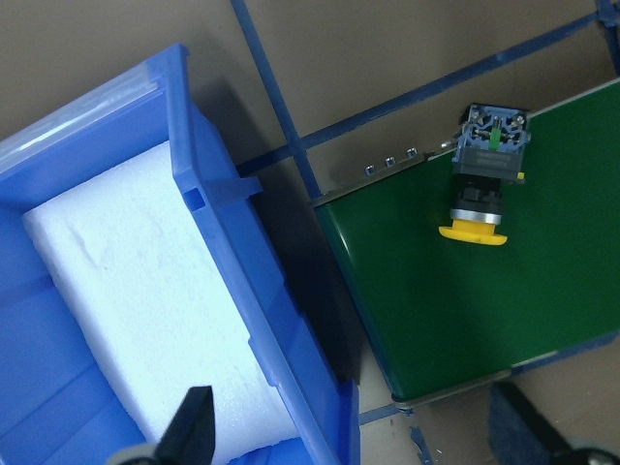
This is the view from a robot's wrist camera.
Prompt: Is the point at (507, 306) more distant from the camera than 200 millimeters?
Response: Yes

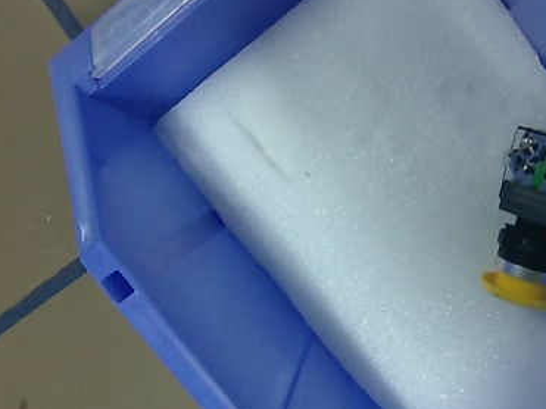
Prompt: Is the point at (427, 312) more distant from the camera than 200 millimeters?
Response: Yes

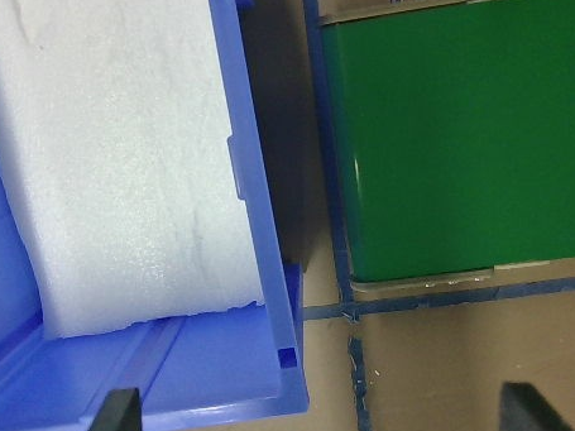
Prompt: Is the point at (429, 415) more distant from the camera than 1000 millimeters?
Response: No

